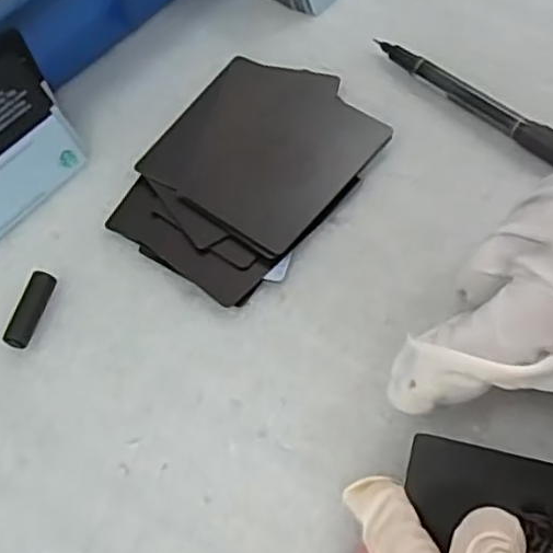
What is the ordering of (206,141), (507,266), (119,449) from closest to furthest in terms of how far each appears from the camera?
1. (507,266)
2. (119,449)
3. (206,141)

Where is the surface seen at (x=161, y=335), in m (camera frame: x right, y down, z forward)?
(-0.045, 0.023, 0.273)

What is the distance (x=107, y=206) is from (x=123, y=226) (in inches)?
0.60

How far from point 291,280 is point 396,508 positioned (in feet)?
0.331

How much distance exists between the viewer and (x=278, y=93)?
329mm

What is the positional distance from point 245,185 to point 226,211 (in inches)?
0.59

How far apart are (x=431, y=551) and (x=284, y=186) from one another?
0.520 feet

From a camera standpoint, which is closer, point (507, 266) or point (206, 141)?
point (507, 266)

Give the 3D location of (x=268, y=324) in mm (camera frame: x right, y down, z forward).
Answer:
(-3, 19, 273)

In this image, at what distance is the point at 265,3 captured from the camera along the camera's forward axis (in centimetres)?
37.3

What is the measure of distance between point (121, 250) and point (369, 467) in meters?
0.134

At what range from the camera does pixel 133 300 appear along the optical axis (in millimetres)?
281

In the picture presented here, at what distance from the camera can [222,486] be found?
0.241 meters

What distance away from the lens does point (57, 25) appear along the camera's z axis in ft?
1.072

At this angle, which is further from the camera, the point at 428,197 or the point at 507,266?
the point at 428,197

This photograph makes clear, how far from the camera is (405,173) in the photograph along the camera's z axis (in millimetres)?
310

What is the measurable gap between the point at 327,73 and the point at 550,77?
4.24 inches

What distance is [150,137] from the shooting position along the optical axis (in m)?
0.328

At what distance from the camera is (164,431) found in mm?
252

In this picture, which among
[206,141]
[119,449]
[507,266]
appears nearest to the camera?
[507,266]

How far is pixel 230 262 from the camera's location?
283 millimetres

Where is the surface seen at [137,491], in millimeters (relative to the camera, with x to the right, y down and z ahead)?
(-48, 74, 241)
